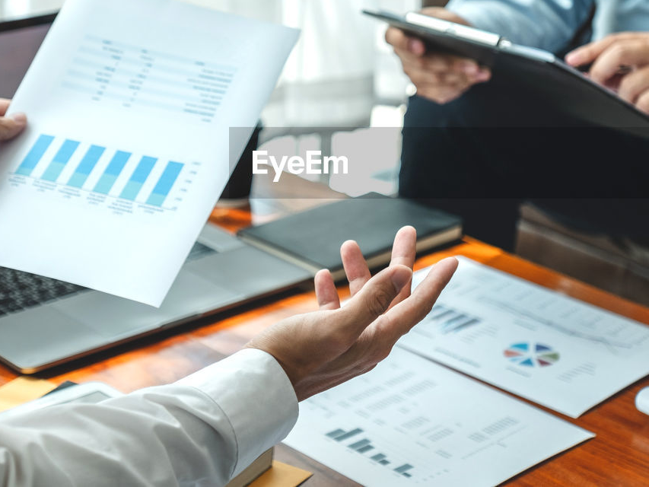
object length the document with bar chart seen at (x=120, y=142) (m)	0.28
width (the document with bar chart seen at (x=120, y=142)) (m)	0.20
